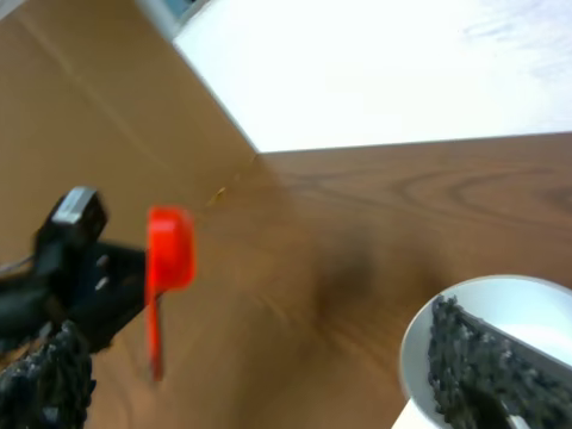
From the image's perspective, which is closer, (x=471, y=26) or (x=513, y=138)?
(x=471, y=26)

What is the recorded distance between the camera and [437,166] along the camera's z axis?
1.853 feet

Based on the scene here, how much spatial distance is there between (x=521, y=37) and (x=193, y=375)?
56.6 centimetres

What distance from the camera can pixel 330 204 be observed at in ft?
2.15

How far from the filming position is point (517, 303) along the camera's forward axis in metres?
0.29

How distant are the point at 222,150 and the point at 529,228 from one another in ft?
2.41

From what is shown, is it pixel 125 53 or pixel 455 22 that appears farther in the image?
pixel 125 53

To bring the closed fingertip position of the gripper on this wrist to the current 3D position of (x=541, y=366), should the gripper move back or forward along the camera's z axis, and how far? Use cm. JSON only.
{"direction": "back", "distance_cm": 2.8}

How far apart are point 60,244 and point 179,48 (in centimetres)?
76.4

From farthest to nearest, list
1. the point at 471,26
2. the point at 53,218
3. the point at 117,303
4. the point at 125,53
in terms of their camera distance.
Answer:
the point at 125,53 → the point at 471,26 → the point at 53,218 → the point at 117,303

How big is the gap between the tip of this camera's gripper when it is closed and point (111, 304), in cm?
21.6

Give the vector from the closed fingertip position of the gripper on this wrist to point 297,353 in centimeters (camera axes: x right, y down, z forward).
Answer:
(2.3, 12.9, 36.4)

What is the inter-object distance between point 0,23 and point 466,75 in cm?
83.4

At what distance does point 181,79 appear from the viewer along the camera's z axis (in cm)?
90.9

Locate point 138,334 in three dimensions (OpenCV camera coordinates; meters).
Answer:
(-0.277, 0.226, 0.703)

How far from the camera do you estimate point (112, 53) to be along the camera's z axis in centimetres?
81.6

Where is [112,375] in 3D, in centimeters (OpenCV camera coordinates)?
(-30.4, 28.4, 64.8)

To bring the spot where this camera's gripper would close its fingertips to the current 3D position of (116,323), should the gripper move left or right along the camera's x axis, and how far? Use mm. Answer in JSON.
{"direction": "left", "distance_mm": 122}

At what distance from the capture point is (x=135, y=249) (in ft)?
1.00

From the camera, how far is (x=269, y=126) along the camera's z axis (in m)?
0.91

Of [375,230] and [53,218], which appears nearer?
[53,218]

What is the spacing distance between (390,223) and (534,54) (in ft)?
0.79

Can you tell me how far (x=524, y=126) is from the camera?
502mm

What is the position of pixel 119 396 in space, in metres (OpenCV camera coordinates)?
(-0.266, 0.291, 0.593)

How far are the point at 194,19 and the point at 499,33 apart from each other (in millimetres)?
579

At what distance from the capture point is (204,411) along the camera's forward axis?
0.47 metres

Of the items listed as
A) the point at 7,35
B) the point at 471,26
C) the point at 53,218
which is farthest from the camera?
the point at 7,35
